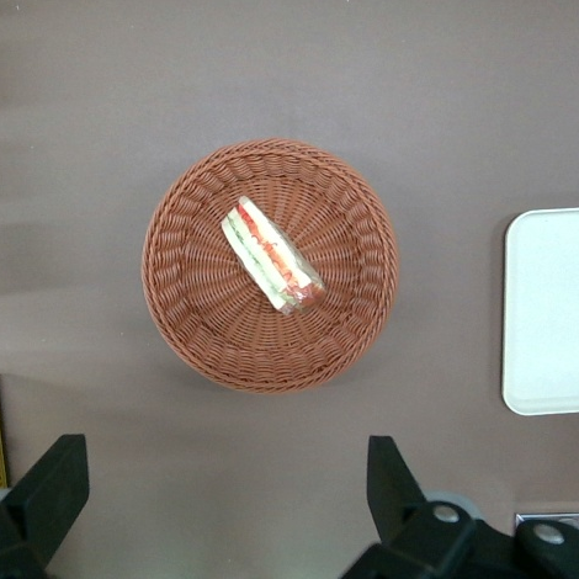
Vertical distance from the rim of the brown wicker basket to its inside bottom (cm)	4.7 cm
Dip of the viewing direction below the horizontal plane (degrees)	80 deg
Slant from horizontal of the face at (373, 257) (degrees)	62 deg
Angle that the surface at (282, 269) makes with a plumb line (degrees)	50 deg
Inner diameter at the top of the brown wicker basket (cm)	27.5 cm
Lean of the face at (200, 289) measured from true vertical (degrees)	89 deg
